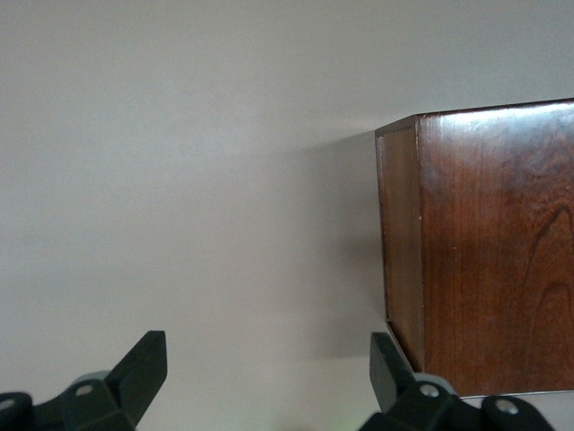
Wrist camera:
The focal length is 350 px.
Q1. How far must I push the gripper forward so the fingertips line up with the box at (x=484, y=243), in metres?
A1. Around 0.227 metres forward.

